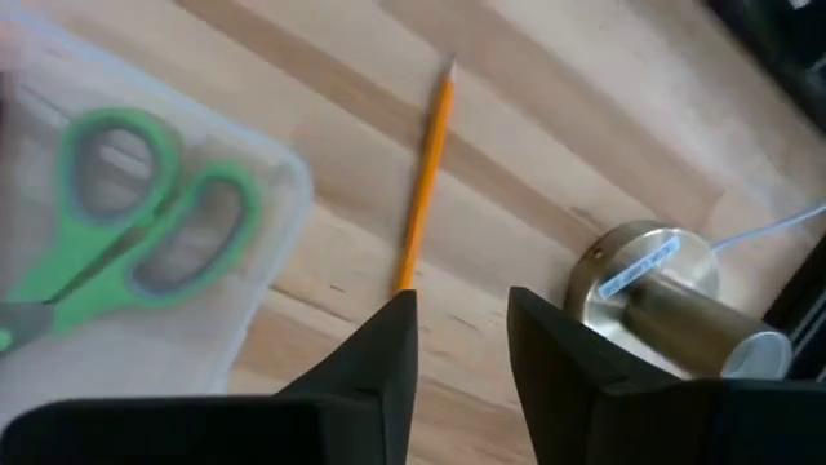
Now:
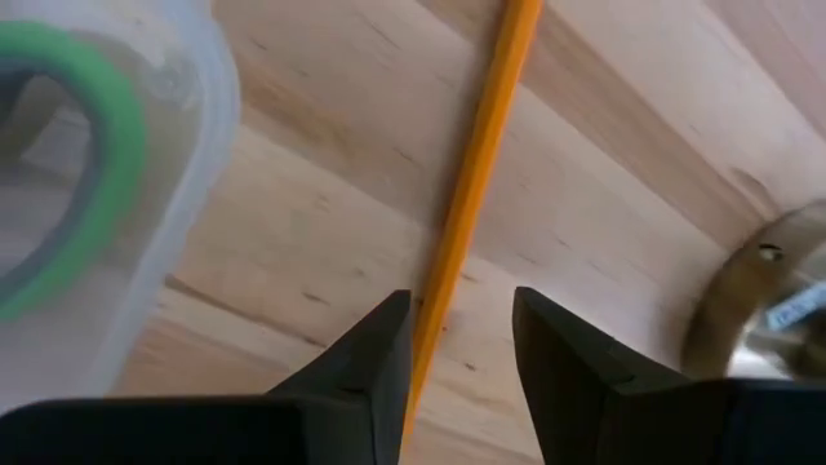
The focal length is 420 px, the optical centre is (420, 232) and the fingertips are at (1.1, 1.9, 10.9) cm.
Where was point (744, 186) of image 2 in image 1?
[580, 217]
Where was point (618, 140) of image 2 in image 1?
[499, 194]
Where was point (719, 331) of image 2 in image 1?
[575, 301]
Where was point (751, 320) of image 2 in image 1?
[589, 294]
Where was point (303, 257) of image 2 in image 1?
[330, 265]
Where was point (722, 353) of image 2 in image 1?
[577, 315]
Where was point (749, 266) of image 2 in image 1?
[589, 262]
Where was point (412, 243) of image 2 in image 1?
[388, 255]
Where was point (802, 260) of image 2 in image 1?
[614, 256]
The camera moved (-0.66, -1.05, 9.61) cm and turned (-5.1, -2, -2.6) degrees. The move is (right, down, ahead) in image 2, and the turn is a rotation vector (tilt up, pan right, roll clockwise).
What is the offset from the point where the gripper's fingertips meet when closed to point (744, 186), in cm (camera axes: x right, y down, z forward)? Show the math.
Same point in image 1: (580, 217)
Lens distortion: small
With the camera's turn undone = (580, 217) rotated by (5.1, 2, 2.6) degrees = (600, 187)
Parallax in x = 600 − 744 = -144 px
Pixels from centre = 600 − 420 = 180 px
Depth = (focal length × move right − pixels from centre × move ahead) / parallax = (420 × (-0.66) − 180 × 9.61) / (-144) = (-277.2 − 1729.8) / (-144) = -2007 / (-144) = 13.9 cm
Right of the camera = (x − centre x) × depth / focal length = (744 − 420) × 13.9 / 420 = 10.7 cm
Down from the camera = (y − centre y) × depth / focal length = (186 − 232) × 13.9 / 420 = -1.5 cm
Offset = (right, down, depth) − fingertips = (10.7, -1.5, 13.9) − (1.1, 1.9, 10.9) = (9.6, -3.4, 3.0) cm
If I closed now, would that point be between the fingertips? no
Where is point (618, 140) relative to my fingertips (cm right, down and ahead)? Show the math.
Same point in image 1: (499, 194)
Lens distortion: small
With the camera's turn undone = (499, 194) rotated by (5.1, 2, 2.6) degrees = (518, 160)
Parallax in x = 518 − 618 = -100 px
Pixels from centre = 518 − 420 = 98 px
Depth = (focal length × move right − pixels from centre × move ahead) / parallax = (420 × (-0.66) − 98 × 9.61) / (-100) = (-277.2 − 941.78) / (-100) = -1218.98 / (-100) = 12.2 cm
Right of the camera = (x − centre x) × depth / focal length = (618 − 420) × 12.2 / 420 = 5.8 cm
Down from the camera = (y − centre y) × depth / focal length = (140 − 232) × 12.2 / 420 = -2.7 cm
Offset = (right, down, depth) − fingertips = (5.8, -2.7, 12.2) − (1.1, 1.9, 10.9) = (4.7, -4.6, 1.3) cm
If I closed now, would that point be between the fingertips? no
